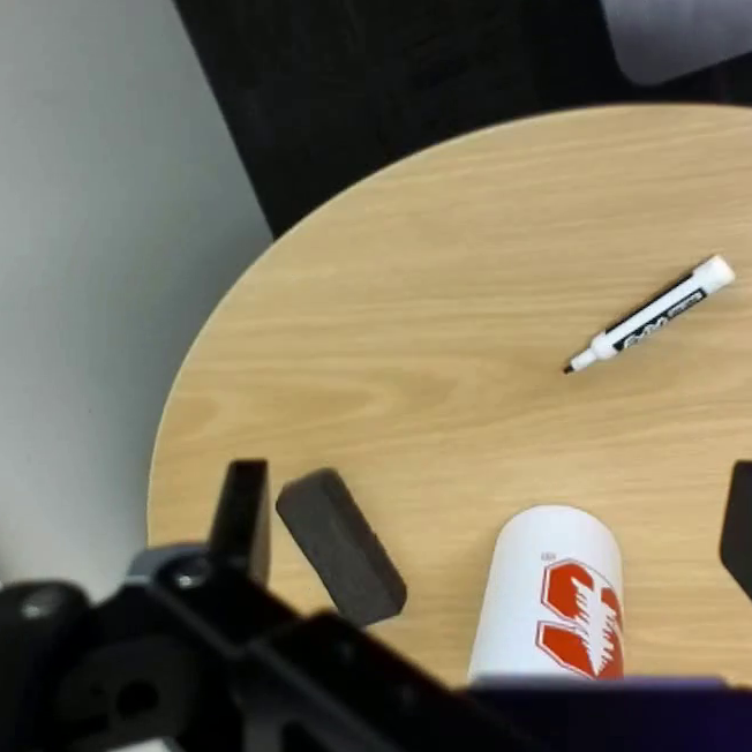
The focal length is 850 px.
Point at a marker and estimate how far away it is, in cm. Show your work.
Position in the image: (653, 314)
Endpoints: (564, 370), (728, 264)
Apparent span = sqrt((728 - 564)^2 + (370 - 264)^2) = 195 px
Actual span ≈ 11.7 cm
Distance = focal length * actual span / apparent span = 850 * 11.7 / 195 = 51.0 cm
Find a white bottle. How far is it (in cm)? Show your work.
Position in the image: (548, 603)
Endpoints: (484, 592), (622, 592)
Apparent span = 622 - 484 = 138 px
Actual span ≈ 8.8 cm
Distance = focal length * actual span / apparent span = 850 * 8.8 / 138 = 54.2 cm
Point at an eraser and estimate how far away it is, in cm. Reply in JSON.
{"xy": [343, 547], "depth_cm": 65.2}
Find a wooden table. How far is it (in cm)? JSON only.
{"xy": [399, 291], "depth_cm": 57.8}
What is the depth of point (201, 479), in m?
0.69
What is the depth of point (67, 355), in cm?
80.9
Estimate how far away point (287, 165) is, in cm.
130.6
